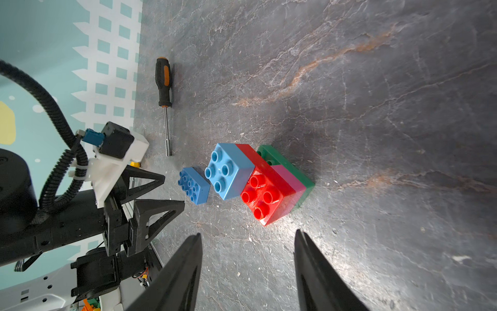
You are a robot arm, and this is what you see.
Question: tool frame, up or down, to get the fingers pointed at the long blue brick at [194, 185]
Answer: down

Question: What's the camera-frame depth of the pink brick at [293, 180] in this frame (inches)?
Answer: 6.0 inches

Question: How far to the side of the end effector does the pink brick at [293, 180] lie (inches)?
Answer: 1.4 inches right

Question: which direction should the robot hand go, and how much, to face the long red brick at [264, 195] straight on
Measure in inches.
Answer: 0.4 inches right and 0.0 inches up

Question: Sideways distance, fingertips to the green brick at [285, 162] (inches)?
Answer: 1.4 inches right

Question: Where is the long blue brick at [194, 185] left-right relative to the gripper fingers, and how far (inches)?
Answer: 3.4 inches left

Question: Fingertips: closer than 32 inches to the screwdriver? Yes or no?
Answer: yes

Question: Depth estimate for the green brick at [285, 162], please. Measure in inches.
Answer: 7.0 inches

